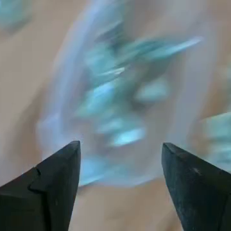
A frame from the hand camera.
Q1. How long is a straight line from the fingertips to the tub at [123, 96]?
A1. I estimate 0.093 m.

